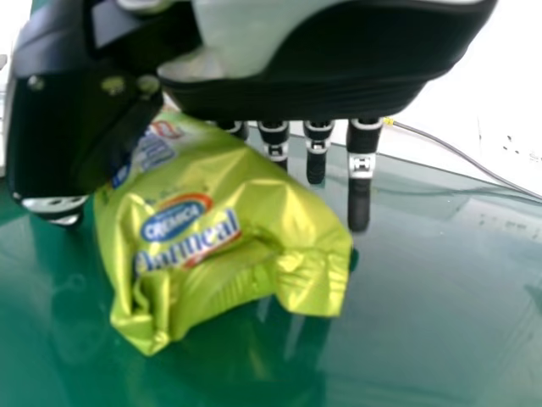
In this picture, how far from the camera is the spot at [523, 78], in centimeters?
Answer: around 44.6 centimeters
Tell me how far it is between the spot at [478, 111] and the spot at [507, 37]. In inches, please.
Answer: around 5.9 inches
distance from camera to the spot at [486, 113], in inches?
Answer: around 19.0 inches
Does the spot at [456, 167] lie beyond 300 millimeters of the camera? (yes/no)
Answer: yes
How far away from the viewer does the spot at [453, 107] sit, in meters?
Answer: around 0.491 meters
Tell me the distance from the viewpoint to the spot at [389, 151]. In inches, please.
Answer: around 17.2 inches
